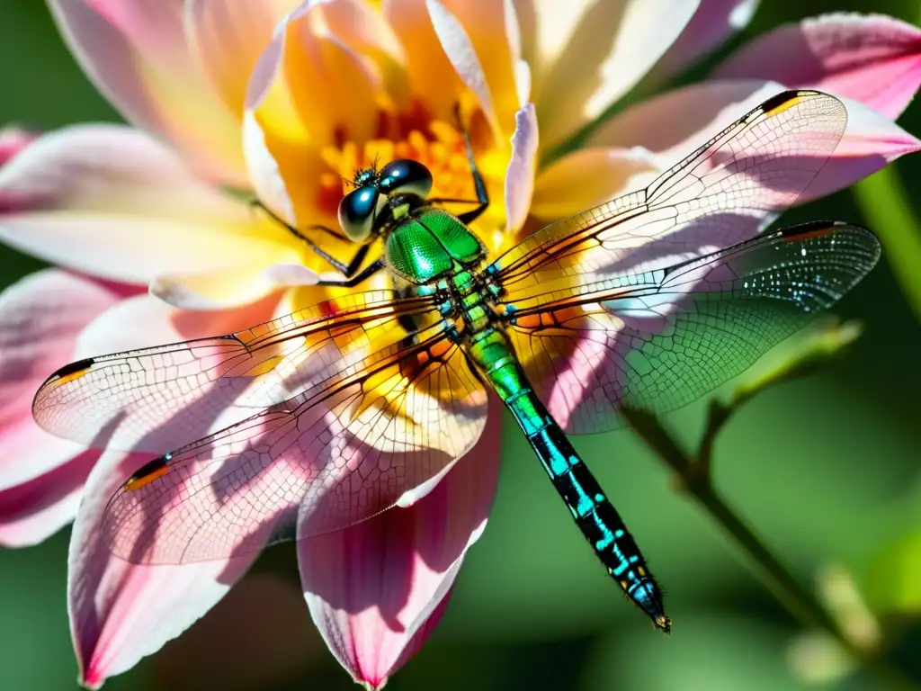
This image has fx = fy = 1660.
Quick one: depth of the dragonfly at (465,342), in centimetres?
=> 16.3 cm
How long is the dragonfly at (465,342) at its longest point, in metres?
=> 0.074 m
